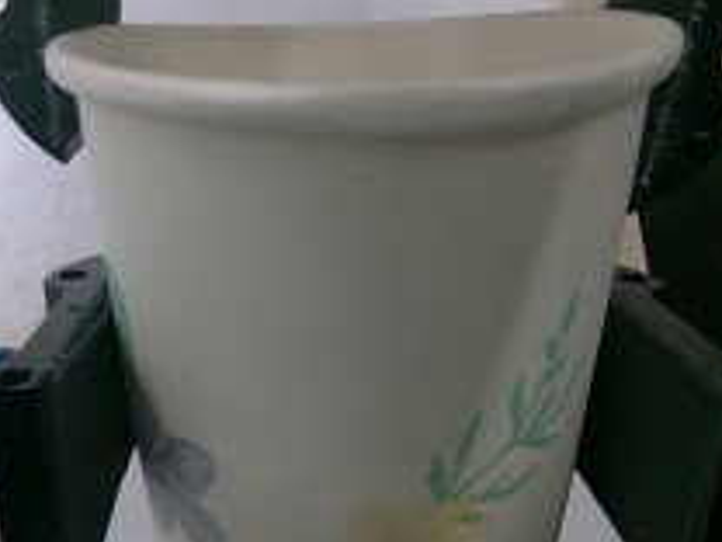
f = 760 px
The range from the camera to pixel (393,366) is 2.5 in.
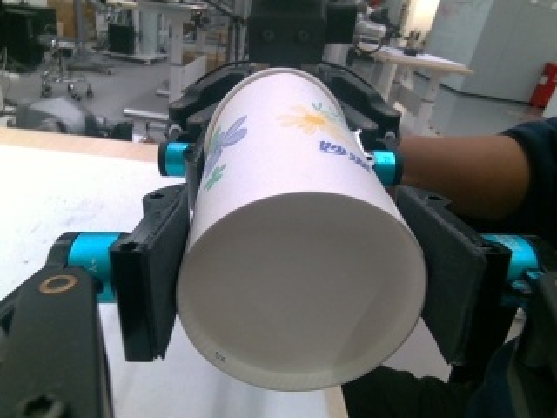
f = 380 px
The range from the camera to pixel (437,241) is 3.4 in.
